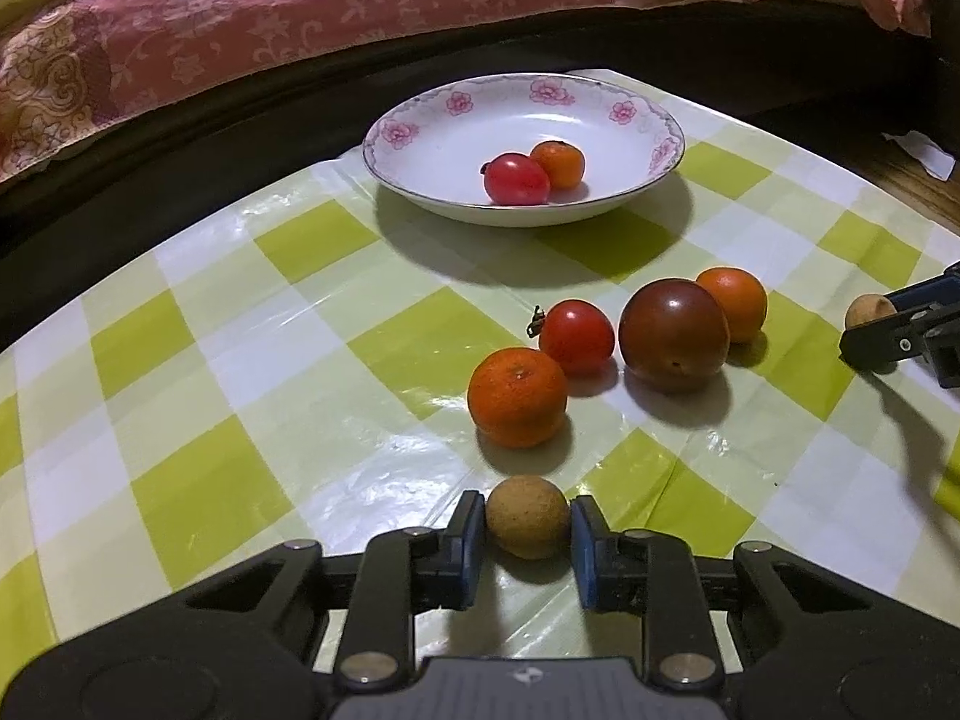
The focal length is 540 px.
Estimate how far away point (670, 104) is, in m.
0.380
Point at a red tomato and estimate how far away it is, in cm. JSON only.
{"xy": [517, 178], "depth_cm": 26.2}
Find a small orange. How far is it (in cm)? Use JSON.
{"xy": [557, 164], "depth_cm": 27.6}
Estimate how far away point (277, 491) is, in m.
0.177
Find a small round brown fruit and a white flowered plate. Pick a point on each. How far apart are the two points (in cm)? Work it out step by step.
Small round brown fruit: at (528, 516), depth: about 14.4 cm
White flowered plate: at (405, 166), depth: about 29.8 cm
Gap in the image plane: about 17.8 cm
Depth gap = 29.8 - 14.4 = 15.4 cm
Distance = sqrt(gap in the image plane^2 + depth gap^2) = sqrt(17.8^2 + 15.4^2) = 23.5 cm
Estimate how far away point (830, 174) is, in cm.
31.1
